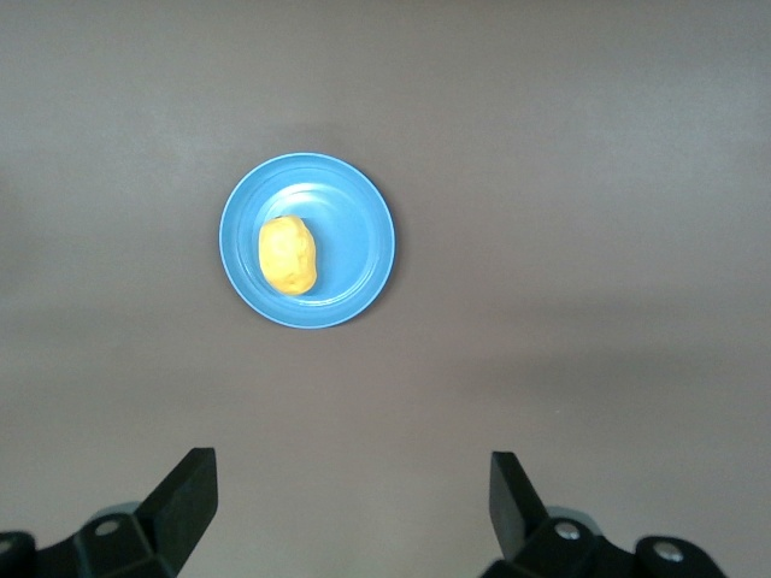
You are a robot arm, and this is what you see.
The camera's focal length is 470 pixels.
> Point to a potato, then give the depth in inches. Not visible? Then just say "NOT_FOUND".
(288, 255), 19.9 inches
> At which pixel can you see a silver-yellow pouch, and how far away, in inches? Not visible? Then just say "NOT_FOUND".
NOT_FOUND
